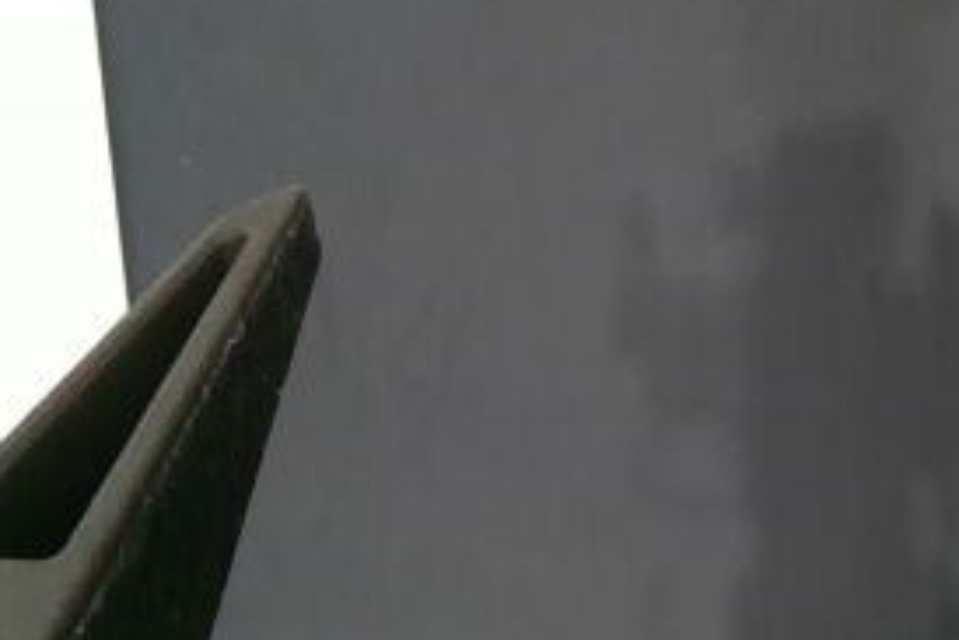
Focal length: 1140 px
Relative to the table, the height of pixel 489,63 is 0.0 centimeters.
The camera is 39.7 centimeters above the table.
